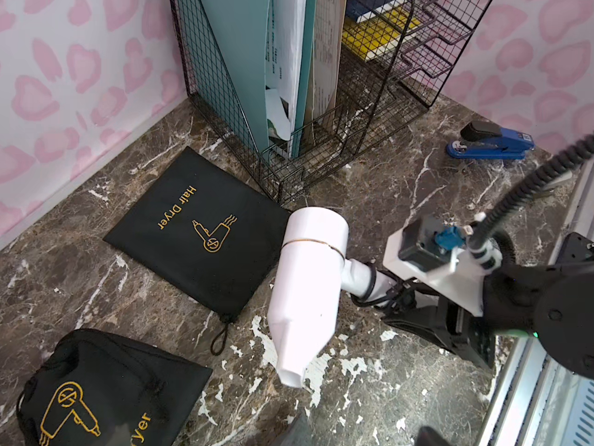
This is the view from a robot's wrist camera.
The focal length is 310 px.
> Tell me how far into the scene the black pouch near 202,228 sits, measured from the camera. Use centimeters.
51.8
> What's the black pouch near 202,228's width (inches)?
9.6
